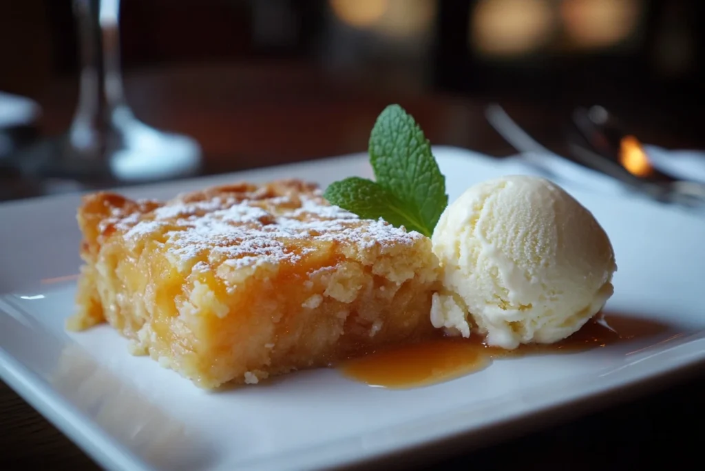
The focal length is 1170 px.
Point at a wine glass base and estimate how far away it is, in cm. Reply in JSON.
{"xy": [115, 159], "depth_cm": 52.1}
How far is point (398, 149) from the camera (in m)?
0.359
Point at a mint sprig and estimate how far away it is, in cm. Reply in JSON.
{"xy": [397, 176], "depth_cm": 35.8}
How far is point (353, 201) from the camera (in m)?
0.345
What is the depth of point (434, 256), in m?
0.326
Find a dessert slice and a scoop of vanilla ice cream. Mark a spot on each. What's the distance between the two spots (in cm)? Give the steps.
Dessert slice: at (252, 278), depth ≈ 30.0 cm
Scoop of vanilla ice cream: at (520, 263), depth ≈ 31.5 cm
Gap in the image plane ≈ 7.1 cm
Depth gap = 31.5 − 30.0 = 1.5 cm
Straight-line distance = √(gap in the image plane² + depth gap²) = √(7.1² + 1.5²) = 7.3 cm
